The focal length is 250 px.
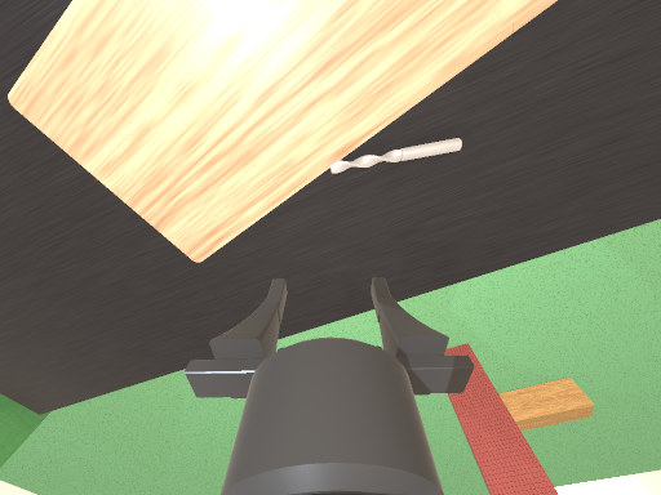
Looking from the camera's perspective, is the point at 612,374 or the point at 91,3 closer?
the point at 91,3

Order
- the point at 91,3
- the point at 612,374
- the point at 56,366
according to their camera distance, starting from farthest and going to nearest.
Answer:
the point at 612,374
the point at 56,366
the point at 91,3

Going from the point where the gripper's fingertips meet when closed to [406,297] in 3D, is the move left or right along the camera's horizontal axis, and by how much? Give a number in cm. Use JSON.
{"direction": "right", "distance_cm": 10.3}

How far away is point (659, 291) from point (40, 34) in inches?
101.85

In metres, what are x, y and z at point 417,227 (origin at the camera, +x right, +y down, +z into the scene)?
(0.100, -0.023, 0.289)

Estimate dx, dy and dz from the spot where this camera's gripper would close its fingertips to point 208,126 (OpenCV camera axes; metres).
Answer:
(-0.113, -0.136, 0.080)

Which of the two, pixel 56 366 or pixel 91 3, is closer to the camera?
pixel 91 3

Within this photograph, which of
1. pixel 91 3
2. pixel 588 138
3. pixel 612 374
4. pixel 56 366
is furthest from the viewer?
pixel 612 374

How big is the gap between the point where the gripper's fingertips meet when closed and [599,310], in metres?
2.223

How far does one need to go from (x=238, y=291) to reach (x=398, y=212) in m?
0.225

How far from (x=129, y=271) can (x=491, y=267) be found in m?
0.452

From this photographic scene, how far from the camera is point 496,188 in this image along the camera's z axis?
0.268 m

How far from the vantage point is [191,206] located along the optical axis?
27.2cm

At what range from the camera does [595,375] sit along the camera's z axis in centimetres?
189.6

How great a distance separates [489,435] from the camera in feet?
4.160

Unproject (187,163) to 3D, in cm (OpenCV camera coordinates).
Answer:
(-14.2, -8.4, 25.0)

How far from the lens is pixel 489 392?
4.646 feet

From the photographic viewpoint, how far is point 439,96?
0.741ft

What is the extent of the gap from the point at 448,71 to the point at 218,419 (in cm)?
268.9

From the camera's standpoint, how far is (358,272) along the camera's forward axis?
319 mm

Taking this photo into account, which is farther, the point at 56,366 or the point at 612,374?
the point at 612,374

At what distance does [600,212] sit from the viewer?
11.15 inches

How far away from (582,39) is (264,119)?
0.276m

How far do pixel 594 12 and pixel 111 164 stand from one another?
441 millimetres

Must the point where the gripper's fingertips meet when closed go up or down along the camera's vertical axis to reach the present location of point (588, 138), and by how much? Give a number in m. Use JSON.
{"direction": "up", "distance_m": 0.129}

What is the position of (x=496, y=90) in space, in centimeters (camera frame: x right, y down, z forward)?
(14.8, -14.0, 22.5)

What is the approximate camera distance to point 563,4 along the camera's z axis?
0.647 ft
